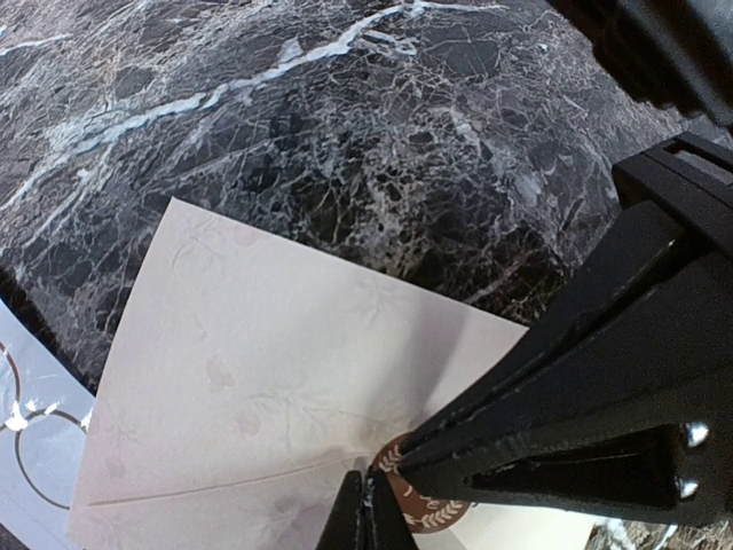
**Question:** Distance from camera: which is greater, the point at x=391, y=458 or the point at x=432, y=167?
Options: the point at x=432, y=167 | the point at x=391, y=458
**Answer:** the point at x=432, y=167

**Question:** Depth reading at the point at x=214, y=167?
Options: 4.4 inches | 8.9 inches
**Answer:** 4.4 inches

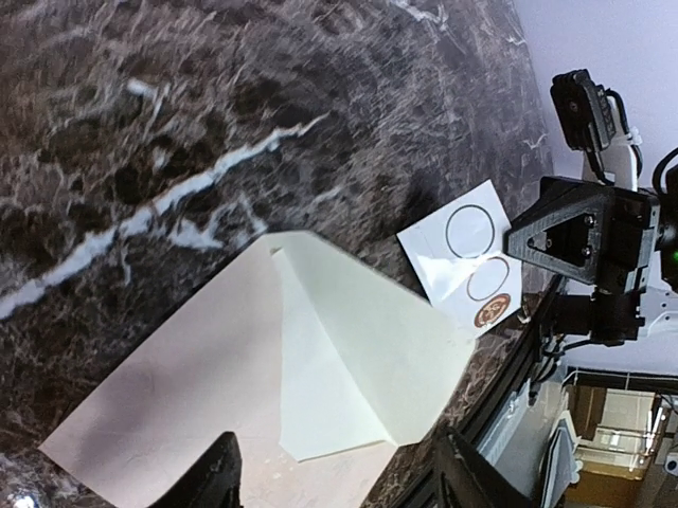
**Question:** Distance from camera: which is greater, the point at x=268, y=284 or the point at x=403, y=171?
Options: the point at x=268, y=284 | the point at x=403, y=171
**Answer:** the point at x=403, y=171

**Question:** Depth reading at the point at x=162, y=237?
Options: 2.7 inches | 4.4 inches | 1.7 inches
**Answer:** 4.4 inches

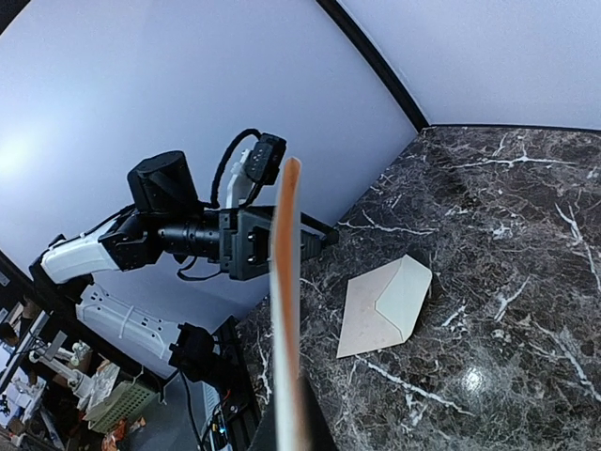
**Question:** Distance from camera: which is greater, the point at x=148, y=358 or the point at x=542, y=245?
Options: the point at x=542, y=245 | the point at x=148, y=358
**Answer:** the point at x=148, y=358

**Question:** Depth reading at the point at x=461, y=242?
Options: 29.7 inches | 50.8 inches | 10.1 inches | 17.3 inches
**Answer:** 17.3 inches

